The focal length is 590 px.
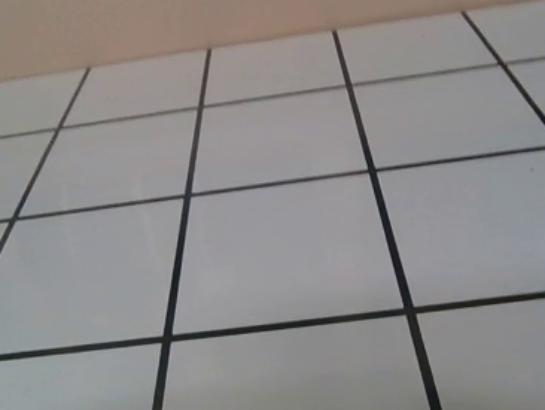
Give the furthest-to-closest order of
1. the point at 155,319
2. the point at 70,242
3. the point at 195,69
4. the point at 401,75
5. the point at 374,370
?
the point at 195,69
the point at 401,75
the point at 70,242
the point at 155,319
the point at 374,370

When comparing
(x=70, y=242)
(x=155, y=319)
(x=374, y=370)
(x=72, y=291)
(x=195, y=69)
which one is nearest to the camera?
(x=374, y=370)

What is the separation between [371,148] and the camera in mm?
333

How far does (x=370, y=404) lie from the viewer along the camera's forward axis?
203mm

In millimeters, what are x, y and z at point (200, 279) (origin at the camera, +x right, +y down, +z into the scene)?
(-33, 34, 268)

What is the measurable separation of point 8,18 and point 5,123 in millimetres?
92

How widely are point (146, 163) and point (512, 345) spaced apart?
0.754ft

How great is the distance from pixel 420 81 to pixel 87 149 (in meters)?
0.22

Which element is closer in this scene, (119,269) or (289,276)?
(289,276)

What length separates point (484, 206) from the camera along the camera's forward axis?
279mm

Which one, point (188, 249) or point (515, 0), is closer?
point (188, 249)

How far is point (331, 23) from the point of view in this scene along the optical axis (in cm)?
47.2

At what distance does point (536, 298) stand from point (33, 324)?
214 mm

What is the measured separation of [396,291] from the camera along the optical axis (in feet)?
0.80

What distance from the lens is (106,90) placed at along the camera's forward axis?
0.45m

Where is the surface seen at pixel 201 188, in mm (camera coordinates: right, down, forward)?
(-39, -9, 325)

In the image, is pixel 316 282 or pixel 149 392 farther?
pixel 316 282

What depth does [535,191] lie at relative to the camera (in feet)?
0.93

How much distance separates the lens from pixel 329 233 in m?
0.28

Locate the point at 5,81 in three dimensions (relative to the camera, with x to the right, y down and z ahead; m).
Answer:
(-0.221, -0.102, 0.491)

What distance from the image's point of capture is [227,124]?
1.245 ft

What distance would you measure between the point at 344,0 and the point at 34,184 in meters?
0.27

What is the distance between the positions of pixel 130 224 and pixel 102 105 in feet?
0.50
